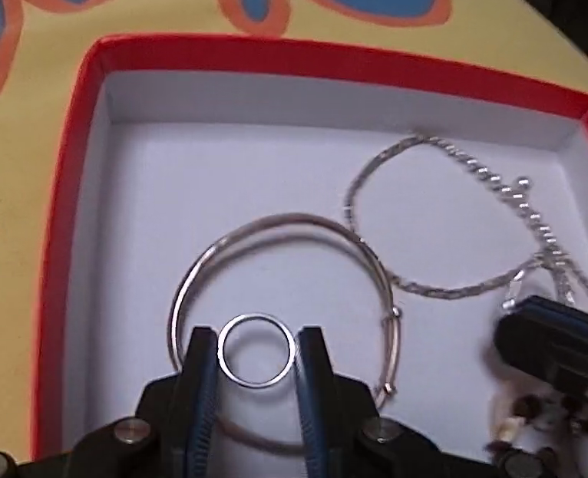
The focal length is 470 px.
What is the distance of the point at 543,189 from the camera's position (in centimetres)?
18.5

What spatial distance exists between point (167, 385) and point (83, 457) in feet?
0.093

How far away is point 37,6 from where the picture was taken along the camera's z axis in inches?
6.55

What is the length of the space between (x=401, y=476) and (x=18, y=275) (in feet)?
0.386

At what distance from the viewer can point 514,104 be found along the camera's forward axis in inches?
6.70

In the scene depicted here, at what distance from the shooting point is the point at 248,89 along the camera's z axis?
0.499ft

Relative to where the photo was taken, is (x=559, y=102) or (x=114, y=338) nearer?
(x=114, y=338)

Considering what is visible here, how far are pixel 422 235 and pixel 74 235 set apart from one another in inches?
4.45

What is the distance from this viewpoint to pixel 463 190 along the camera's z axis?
0.572ft

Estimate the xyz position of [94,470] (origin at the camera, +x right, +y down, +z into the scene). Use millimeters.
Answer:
(-32, 39, 66)

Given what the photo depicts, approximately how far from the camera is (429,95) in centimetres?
16.4

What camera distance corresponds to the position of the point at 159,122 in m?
0.156

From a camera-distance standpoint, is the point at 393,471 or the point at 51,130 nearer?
the point at 393,471

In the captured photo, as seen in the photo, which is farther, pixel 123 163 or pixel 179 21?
pixel 179 21

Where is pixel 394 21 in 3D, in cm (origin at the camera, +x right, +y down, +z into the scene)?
(5.1, -10.6, 21.1)

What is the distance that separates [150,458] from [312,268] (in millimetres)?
85

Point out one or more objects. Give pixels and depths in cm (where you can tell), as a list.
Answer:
- small silver ring (256, 318)
- red box (71, 192): 11.3 cm
- silver bangle (264, 224)
- chain necklace (417, 142)

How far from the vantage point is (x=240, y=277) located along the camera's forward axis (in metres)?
0.141
